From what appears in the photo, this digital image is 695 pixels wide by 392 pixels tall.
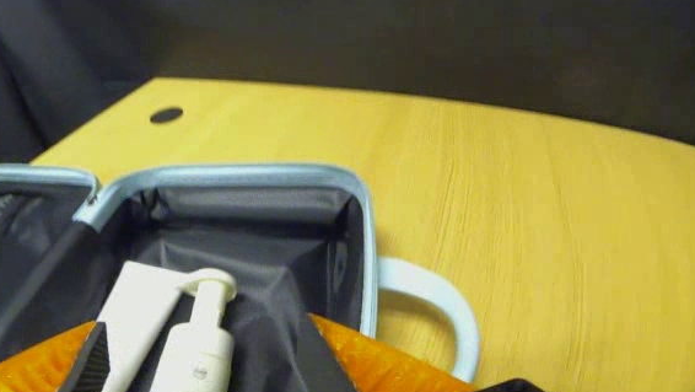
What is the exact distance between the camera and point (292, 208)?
0.321 m

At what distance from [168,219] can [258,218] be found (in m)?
0.089

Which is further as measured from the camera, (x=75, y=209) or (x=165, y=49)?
(x=165, y=49)

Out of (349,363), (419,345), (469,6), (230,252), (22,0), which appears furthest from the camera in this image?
(22,0)

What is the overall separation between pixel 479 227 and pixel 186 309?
0.907 feet

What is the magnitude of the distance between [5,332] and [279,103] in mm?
492

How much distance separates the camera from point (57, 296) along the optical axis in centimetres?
21.7

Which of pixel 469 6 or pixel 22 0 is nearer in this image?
pixel 469 6

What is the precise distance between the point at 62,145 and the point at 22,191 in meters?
0.230

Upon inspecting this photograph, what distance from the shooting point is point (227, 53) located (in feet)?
1.882

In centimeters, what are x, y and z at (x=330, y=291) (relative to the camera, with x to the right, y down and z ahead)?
(-0.9, 8.1, 29.1)

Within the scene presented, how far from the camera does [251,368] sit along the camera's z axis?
0.792 ft

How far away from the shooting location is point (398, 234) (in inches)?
14.53

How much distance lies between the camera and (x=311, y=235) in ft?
1.076

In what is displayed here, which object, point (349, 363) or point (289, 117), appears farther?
point (289, 117)

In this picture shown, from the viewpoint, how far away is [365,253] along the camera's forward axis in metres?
0.268

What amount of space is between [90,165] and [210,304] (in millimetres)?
356

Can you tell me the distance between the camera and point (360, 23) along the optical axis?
503 millimetres

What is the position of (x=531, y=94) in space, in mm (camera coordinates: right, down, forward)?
(282, -151, 513)

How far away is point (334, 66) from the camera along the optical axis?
0.561 m

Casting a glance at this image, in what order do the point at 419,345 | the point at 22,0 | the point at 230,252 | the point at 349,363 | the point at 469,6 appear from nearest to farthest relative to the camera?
1. the point at 349,363
2. the point at 419,345
3. the point at 230,252
4. the point at 469,6
5. the point at 22,0

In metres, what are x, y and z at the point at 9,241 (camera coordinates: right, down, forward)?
(-0.313, 0.059, 0.269)

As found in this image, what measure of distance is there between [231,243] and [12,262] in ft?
0.668
